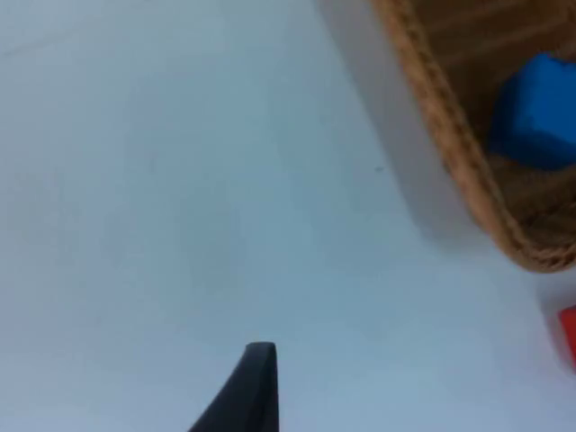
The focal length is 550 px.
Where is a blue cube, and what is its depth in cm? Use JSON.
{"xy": [533, 132], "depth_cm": 33.4}
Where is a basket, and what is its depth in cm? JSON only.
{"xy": [459, 47], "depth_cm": 39.1}
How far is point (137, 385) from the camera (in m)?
0.344
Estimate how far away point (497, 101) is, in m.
0.379
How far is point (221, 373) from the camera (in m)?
0.352
